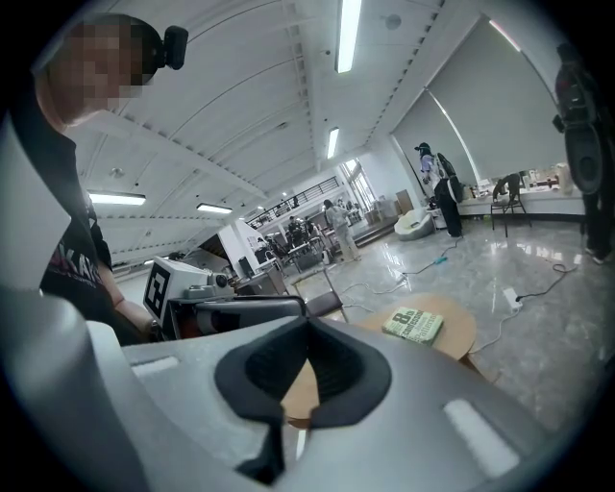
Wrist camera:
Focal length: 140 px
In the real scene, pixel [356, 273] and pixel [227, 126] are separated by 3.1 m, point to point.
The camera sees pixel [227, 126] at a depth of 1.5 m.
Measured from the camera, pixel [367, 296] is 1.8 m away.
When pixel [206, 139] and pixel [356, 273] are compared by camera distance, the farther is pixel [356, 273].
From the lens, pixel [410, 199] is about 3.5 m away.
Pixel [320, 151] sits 3.3 m from the camera.
